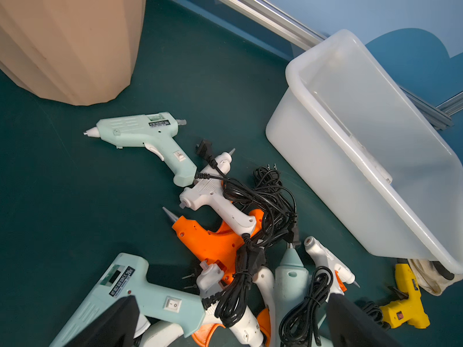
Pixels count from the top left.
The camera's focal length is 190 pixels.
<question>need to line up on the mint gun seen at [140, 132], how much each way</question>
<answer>4.6 inches left and 1.4 inches up</answer>
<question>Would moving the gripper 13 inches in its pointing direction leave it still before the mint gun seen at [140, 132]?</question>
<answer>no</answer>
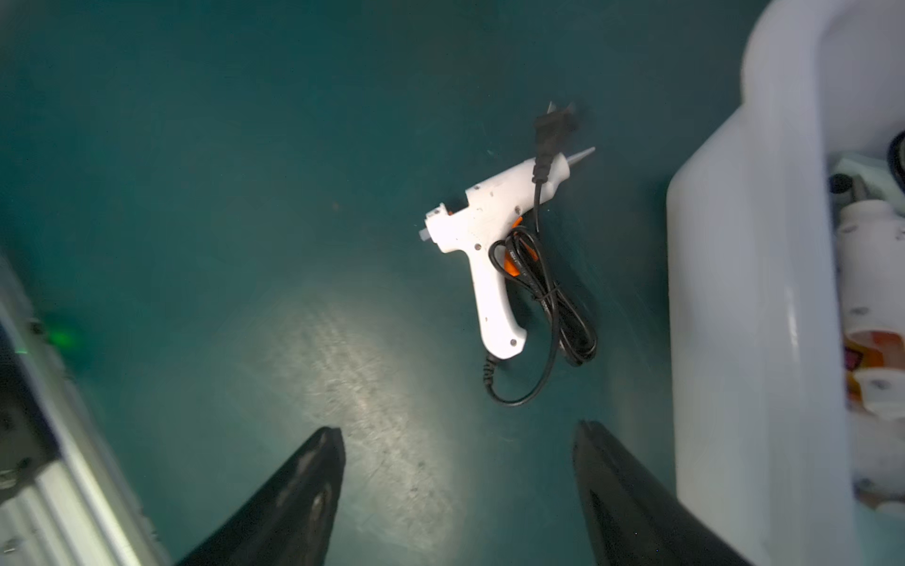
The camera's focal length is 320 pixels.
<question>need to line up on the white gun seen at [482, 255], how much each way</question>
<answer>0.7 inches right and 0.0 inches up</answer>
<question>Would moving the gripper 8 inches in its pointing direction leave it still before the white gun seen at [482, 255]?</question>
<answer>no</answer>
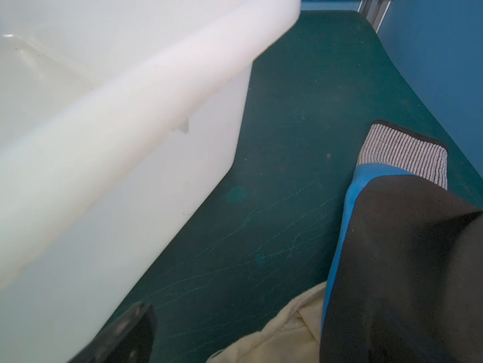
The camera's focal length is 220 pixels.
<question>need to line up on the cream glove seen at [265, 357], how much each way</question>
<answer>0.2 inches right and 2.1 inches down</answer>
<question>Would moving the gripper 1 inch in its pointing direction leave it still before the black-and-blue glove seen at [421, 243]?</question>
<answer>yes</answer>
